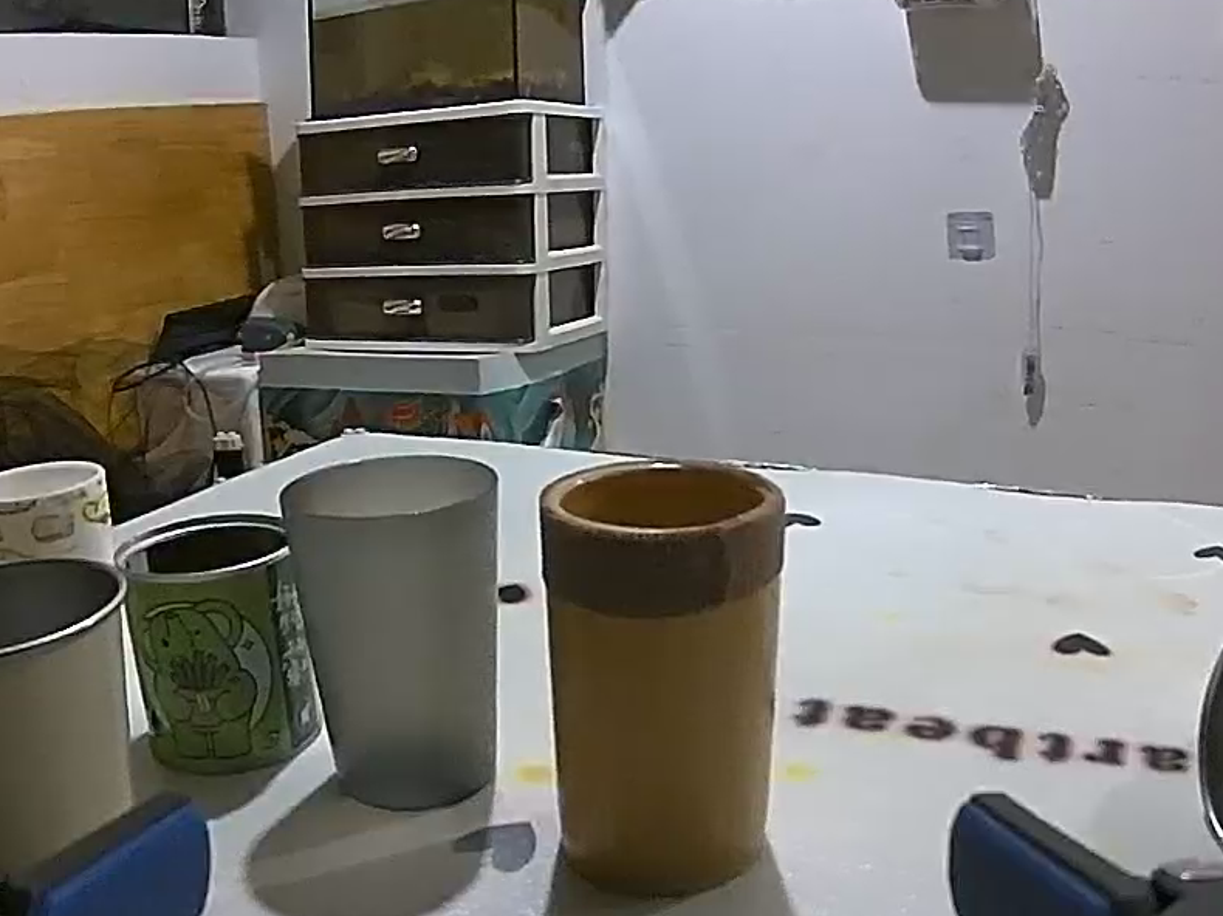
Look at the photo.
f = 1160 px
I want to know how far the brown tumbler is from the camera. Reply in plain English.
Looking through the camera, the brown tumbler is about 304 mm away.

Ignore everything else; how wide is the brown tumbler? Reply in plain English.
The brown tumbler is roughly 64 mm across.

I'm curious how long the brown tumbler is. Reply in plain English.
At full length, the brown tumbler measures close to 133 mm.

